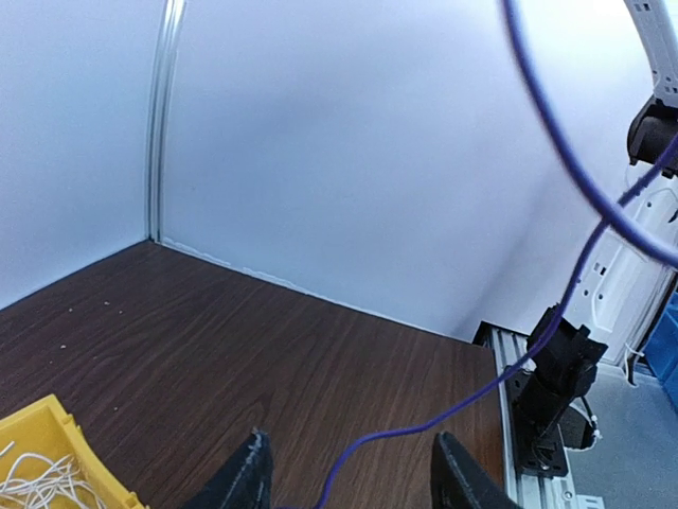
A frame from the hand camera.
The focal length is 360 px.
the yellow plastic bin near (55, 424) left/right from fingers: Left: 22.8 cm.
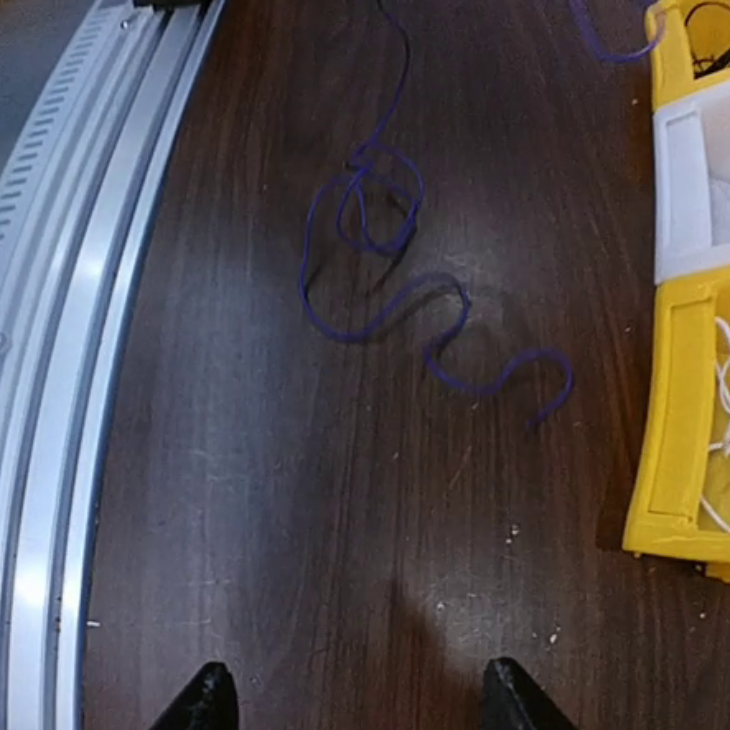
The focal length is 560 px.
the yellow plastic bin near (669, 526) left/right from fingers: Right: 11.3 cm.
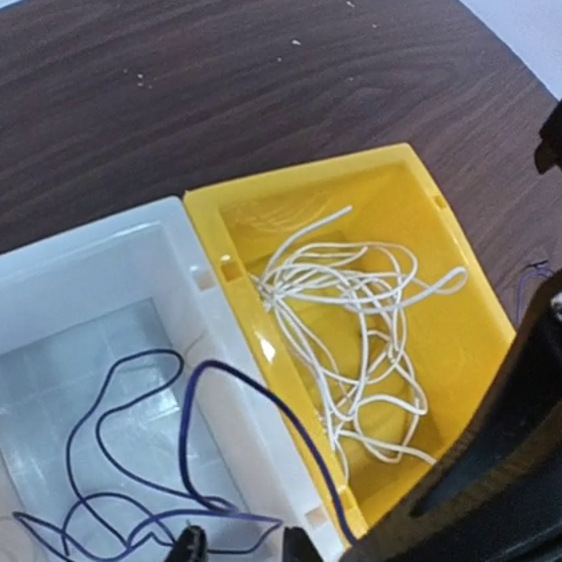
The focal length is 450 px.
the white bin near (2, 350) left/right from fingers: Left: 11.6 cm.
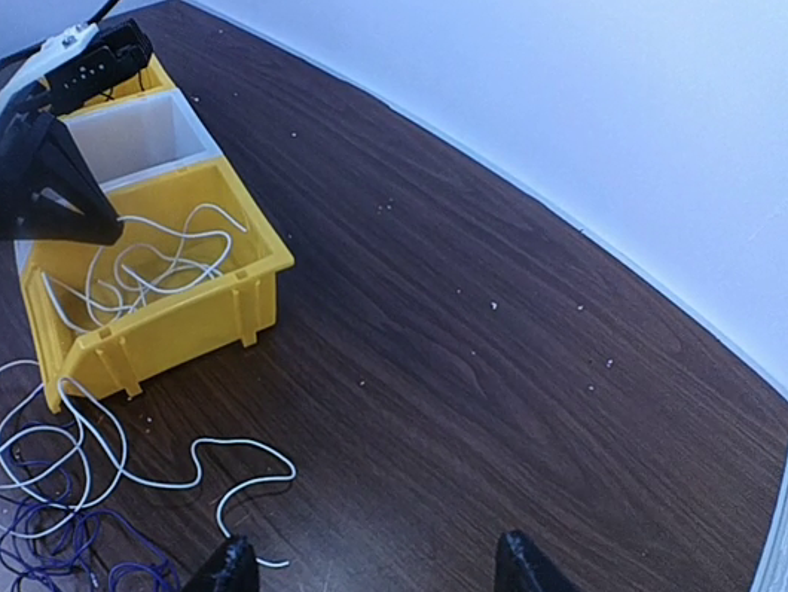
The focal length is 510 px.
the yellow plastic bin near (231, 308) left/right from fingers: Left: 9.0 cm.
